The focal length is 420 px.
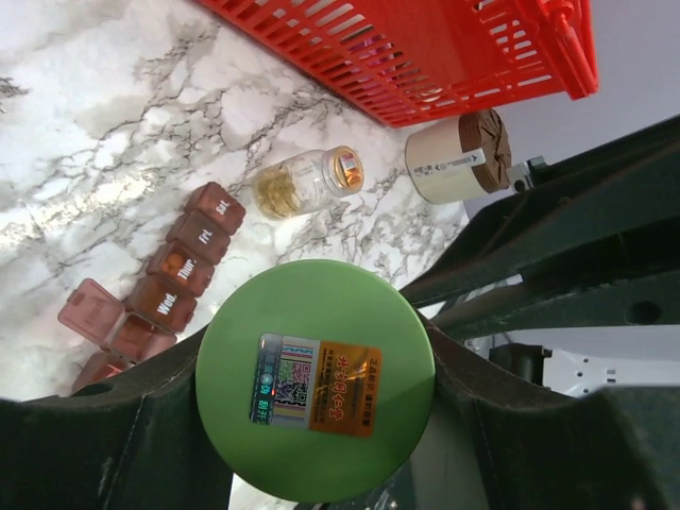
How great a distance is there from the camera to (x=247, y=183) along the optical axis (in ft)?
1.22

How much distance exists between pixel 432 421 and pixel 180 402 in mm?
52

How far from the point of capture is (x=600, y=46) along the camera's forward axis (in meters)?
0.56

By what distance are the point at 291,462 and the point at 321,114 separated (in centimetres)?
43.0

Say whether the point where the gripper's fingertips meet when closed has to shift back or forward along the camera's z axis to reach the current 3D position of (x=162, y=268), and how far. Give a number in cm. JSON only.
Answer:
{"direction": "forward", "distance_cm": 13.1}

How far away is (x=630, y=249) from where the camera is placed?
0.471ft

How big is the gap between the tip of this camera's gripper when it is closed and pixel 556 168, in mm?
117

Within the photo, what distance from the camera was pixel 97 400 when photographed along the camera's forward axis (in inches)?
2.56

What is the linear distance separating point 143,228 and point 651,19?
0.65 meters

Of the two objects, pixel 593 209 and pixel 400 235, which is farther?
pixel 400 235

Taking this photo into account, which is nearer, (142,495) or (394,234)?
(142,495)

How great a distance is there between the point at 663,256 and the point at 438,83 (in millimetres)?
353

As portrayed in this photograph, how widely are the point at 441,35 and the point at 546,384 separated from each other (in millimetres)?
380

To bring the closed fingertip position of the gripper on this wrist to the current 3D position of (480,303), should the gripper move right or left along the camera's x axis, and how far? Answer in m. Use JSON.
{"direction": "right", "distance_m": 0.061}

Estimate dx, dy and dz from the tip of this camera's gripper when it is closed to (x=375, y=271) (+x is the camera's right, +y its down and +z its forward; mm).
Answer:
(46, -5, 355)

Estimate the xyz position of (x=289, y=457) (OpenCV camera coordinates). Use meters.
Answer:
(-0.011, 0.040, 0.083)

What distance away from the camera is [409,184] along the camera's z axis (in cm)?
58.9

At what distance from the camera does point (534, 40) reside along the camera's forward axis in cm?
34.6

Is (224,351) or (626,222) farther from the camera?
(626,222)

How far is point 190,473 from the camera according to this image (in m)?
0.09

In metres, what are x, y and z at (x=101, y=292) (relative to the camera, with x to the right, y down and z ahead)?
(-0.140, 0.019, 0.240)

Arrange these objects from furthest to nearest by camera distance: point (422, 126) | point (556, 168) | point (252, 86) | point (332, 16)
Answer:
point (422, 126) > point (252, 86) > point (332, 16) > point (556, 168)

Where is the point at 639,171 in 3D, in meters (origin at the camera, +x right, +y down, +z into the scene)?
(0.090, -0.027, 0.125)

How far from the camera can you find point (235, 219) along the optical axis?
1.082ft

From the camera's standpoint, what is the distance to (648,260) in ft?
0.46

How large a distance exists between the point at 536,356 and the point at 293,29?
1.427 feet

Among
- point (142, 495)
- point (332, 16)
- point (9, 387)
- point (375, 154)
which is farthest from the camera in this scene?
point (375, 154)
